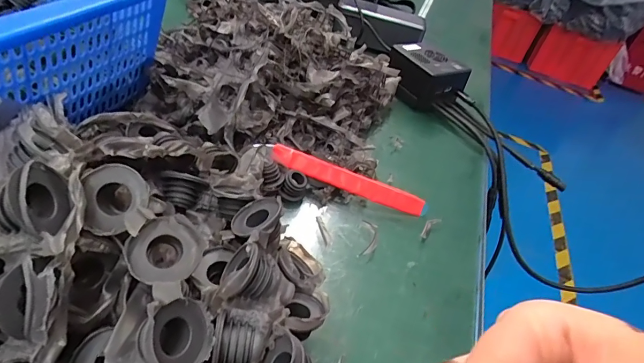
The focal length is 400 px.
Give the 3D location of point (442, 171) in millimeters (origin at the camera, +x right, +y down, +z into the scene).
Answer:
(124, -10, 400)

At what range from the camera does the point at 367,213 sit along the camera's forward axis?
331 mm

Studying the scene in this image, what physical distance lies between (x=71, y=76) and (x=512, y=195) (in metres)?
1.297

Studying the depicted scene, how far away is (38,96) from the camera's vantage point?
25.6cm

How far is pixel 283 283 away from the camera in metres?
0.208

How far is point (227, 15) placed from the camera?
1.248 feet

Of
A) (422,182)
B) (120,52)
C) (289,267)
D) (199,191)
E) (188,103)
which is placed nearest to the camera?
(289,267)

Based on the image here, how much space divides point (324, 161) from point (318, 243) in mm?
68

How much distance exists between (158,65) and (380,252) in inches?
9.99

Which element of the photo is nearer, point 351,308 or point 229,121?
point 351,308

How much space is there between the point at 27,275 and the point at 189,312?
56mm

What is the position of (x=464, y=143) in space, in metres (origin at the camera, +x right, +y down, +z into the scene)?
(0.160, -0.042, 0.435)

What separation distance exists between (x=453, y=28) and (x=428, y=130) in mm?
1165

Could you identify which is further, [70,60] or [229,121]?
[229,121]

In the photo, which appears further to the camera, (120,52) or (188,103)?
(188,103)

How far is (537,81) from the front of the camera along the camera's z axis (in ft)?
7.884

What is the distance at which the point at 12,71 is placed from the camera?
22.9 centimetres

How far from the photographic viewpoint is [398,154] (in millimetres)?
400

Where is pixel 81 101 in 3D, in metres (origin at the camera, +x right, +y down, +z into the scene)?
(-0.177, -0.059, 0.298)

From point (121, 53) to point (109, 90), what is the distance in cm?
3.2

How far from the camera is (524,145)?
1.847 metres

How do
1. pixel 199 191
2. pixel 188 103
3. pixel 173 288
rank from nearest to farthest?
pixel 173 288
pixel 199 191
pixel 188 103

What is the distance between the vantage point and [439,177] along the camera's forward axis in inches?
15.47
